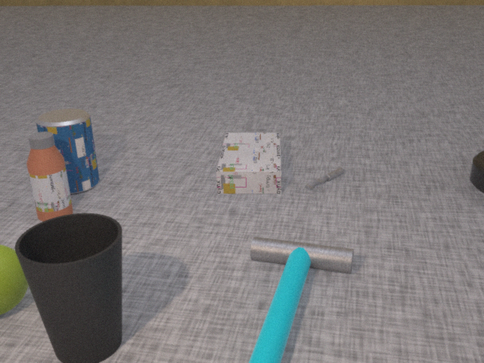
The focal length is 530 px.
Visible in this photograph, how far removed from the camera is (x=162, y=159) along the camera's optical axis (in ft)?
2.917

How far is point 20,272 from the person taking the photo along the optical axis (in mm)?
512

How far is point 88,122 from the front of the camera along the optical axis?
75.4 cm

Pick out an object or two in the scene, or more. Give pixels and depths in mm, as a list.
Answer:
- cup [76,286]: 413 mm
- hammer [290,286]: 512 mm

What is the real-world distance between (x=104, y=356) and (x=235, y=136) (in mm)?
485

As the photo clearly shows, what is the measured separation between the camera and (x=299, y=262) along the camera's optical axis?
55.0cm

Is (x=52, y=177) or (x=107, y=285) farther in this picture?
(x=52, y=177)

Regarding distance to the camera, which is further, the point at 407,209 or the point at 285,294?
the point at 407,209

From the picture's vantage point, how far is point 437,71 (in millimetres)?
1415

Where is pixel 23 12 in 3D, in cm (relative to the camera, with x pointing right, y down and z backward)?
(-118.6, -91.9, -288.7)

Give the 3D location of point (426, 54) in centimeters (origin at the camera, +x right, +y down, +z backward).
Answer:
(56.0, -38.5, -161.6)

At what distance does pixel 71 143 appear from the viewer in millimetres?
737

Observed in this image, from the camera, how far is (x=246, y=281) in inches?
22.23

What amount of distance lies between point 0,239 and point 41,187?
8.0 centimetres

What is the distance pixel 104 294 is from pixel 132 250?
0.195 meters

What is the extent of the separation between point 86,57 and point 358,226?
1.307 meters

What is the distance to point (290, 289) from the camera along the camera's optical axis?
0.509 metres
